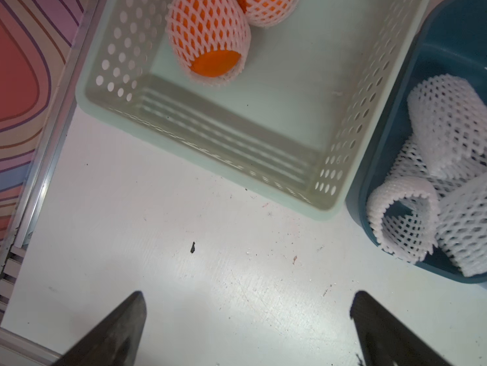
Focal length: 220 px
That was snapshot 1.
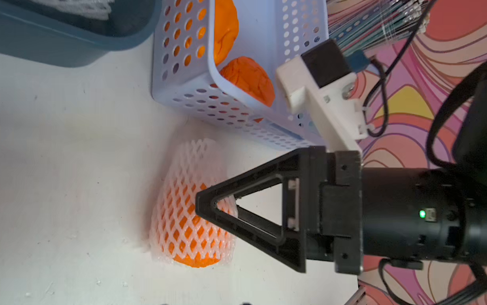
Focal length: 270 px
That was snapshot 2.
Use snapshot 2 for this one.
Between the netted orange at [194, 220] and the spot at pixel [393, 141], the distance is 62 cm.
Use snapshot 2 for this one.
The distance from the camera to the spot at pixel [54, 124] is 16 cm.
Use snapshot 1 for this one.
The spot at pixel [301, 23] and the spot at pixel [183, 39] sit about 15 cm from each other.
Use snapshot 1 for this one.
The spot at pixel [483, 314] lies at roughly 27 cm from the camera.
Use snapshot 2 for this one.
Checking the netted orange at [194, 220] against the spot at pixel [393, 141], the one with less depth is the netted orange at [194, 220].
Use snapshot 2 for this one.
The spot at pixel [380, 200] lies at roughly 17 cm from the camera.
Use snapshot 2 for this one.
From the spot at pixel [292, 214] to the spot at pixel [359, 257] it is 4 cm.
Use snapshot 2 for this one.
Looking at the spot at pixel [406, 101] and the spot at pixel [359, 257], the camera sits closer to the spot at pixel [359, 257].
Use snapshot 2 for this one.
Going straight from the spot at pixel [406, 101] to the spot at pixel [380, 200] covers 59 cm.
